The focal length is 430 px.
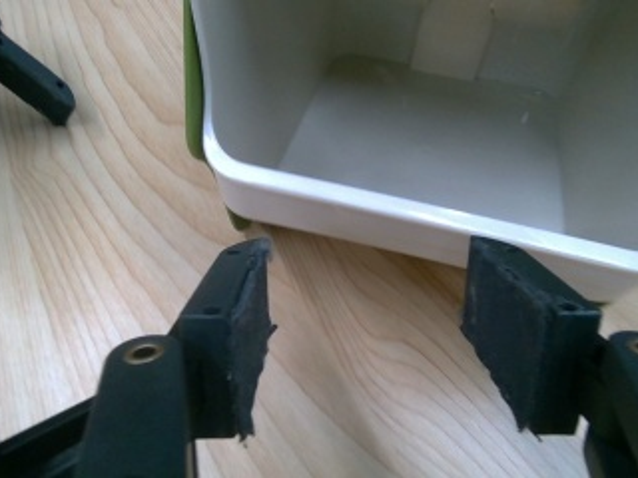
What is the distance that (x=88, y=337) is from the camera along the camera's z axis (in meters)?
0.16

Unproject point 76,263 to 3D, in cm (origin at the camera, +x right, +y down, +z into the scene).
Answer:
(-10.0, 1.0, 18.1)

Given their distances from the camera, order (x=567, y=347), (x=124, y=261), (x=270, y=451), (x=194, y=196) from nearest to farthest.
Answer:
(x=567, y=347) < (x=270, y=451) < (x=124, y=261) < (x=194, y=196)

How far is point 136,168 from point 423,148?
14.1 cm

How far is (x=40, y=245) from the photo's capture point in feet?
0.61

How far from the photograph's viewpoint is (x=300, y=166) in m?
0.21

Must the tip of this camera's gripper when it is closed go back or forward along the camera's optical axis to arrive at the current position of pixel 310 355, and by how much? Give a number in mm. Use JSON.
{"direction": "forward", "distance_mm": 49}

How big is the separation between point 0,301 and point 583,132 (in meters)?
0.26

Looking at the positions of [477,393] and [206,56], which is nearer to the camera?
[206,56]

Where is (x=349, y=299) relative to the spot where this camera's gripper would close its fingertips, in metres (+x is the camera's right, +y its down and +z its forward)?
(0.001, 0.018, 0.062)

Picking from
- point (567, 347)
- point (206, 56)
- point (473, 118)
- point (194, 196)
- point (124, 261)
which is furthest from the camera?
point (473, 118)

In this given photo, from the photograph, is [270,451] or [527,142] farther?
[527,142]

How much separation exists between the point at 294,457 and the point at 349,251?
8.3 cm

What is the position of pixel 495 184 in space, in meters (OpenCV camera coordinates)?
(0.083, -0.026, 0.201)

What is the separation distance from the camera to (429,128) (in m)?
0.22

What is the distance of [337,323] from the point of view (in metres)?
0.17

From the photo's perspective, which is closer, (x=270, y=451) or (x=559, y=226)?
(x=270, y=451)

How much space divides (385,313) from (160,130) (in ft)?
0.49

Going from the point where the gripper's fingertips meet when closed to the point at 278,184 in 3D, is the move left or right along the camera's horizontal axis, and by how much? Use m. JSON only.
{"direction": "left", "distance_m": 0.022}

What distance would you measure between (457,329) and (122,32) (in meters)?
0.27

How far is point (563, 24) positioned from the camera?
0.701 ft

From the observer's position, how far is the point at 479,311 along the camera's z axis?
0.09 meters

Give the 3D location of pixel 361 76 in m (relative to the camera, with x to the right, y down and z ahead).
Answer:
(0.025, -0.092, 0.245)

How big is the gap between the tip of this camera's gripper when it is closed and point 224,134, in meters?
0.06

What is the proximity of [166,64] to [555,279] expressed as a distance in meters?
0.25

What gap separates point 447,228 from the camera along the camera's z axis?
0.326ft

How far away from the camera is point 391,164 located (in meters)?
0.21
